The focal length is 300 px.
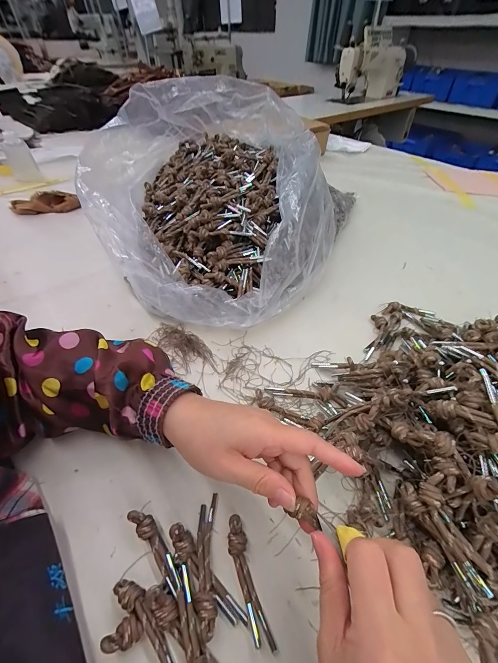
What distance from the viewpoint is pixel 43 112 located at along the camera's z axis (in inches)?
53.17

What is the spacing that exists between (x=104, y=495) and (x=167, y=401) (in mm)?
135

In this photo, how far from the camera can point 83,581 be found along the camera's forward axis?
0.235 metres

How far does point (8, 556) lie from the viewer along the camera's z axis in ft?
0.658

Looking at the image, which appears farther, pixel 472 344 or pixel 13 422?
pixel 472 344

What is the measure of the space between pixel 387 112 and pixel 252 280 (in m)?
1.925

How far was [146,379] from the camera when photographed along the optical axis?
24.7 cm

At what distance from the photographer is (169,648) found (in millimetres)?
207

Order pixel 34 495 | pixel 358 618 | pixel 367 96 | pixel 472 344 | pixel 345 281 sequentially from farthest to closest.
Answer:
pixel 367 96, pixel 345 281, pixel 472 344, pixel 34 495, pixel 358 618

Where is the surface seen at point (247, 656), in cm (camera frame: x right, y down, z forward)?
(-0.1, 23.1, 21.0)

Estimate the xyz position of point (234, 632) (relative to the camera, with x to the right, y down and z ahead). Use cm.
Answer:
(-1.1, 22.1, 21.7)

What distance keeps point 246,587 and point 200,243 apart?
40.9cm

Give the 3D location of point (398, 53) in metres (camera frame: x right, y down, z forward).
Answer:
(0.828, -1.548, 1.642)

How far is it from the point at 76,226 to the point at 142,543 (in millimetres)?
691

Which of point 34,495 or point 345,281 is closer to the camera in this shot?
point 34,495

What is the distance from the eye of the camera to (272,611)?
0.224m

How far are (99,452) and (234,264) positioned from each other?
0.297 metres

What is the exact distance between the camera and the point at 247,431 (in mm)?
210

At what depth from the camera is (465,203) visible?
0.724m

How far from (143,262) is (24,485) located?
0.279 meters

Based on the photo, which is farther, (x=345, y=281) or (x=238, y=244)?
(x=345, y=281)

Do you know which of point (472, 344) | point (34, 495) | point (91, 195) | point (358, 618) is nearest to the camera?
point (358, 618)

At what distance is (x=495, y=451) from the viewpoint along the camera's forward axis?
236 mm
